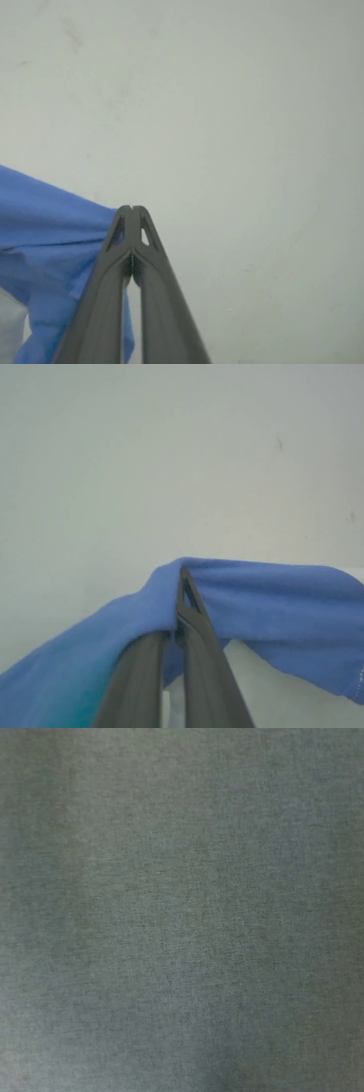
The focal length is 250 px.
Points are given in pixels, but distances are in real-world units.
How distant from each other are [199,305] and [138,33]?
33.0cm

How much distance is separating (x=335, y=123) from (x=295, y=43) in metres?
0.115

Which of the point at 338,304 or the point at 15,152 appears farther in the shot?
the point at 338,304

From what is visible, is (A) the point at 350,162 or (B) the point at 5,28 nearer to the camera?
(B) the point at 5,28

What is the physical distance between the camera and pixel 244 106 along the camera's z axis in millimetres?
330

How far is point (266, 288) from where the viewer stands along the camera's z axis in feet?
1.212

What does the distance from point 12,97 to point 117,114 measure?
95 millimetres

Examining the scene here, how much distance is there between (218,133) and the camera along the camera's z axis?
0.321m

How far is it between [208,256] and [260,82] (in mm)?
226

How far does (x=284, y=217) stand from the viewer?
344 millimetres

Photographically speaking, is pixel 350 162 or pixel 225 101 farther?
pixel 350 162

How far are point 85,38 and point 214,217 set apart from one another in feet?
0.809

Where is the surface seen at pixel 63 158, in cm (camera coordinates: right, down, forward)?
(-10.6, -2.2, 21.0)

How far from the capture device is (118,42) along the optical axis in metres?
0.275

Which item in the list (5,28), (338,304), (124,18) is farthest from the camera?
(338,304)

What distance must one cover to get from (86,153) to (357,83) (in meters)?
0.362

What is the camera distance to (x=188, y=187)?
0.887ft

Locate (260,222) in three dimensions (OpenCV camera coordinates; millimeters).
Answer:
(93, 51, 329)

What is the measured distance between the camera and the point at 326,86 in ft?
1.169

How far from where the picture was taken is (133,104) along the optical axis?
25.6cm

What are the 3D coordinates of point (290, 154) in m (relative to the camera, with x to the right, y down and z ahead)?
(0.136, -0.035, 0.350)

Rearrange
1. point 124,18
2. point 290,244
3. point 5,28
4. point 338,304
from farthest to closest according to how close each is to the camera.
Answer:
point 338,304 → point 290,244 → point 124,18 → point 5,28

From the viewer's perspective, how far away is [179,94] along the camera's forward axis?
0.305m
